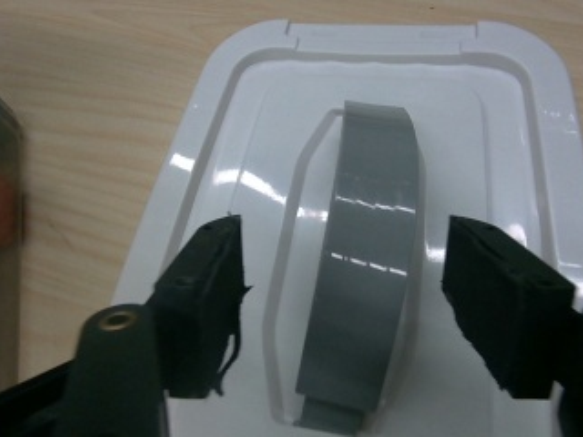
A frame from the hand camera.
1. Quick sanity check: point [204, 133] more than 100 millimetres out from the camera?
Yep
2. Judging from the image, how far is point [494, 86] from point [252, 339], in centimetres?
15.1 centimetres
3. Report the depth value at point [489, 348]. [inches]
3.0 inches
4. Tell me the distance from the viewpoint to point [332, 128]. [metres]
0.175 metres
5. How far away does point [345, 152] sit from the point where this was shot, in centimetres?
12.4 centimetres
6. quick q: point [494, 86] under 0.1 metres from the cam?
Nope
